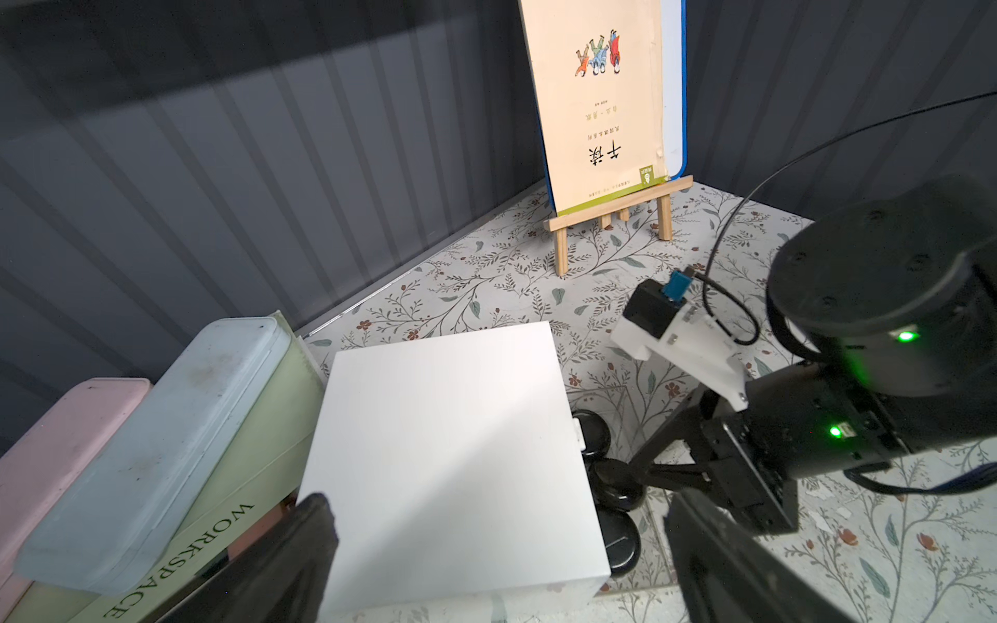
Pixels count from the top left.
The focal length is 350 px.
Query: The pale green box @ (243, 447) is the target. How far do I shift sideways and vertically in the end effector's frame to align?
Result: 20.4 cm to the left, then 12.9 cm down
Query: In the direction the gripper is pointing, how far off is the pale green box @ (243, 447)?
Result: approx. 14.2 cm
